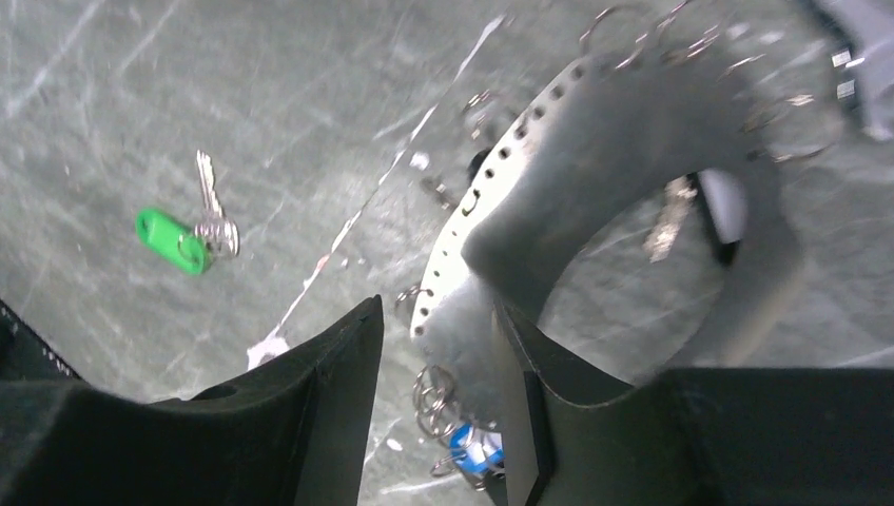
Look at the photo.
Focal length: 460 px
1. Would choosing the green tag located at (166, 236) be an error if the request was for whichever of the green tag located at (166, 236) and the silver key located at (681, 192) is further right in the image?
yes
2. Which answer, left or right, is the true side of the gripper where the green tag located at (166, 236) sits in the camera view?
left
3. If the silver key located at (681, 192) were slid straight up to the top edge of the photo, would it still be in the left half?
no
